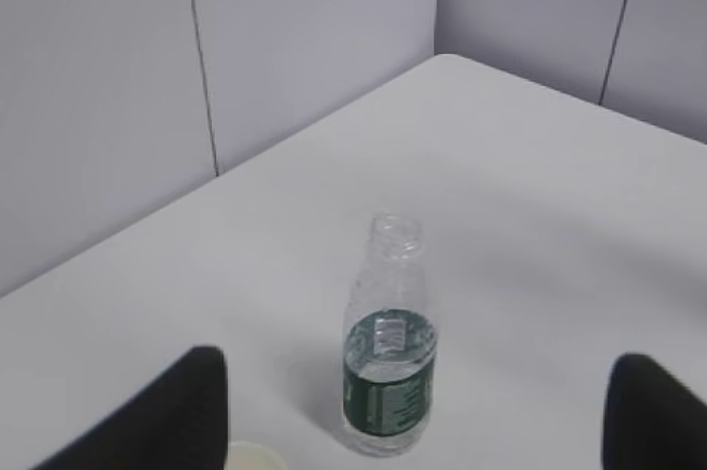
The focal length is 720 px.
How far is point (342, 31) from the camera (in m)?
0.811
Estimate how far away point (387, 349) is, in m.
0.433
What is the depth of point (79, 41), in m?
0.550
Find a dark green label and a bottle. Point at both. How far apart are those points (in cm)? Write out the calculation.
Dark green label: at (379, 407), depth: about 44.4 cm
Bottle: at (389, 346), depth: about 43.3 cm
Gap across the image: about 4.1 cm
Depth gap = 44.4 - 43.3 = 1.1 cm
Straight-line distance = sqrt(gap across the image^2 + depth gap^2) = sqrt(4.1^2 + 1.1^2) = 4.2 cm
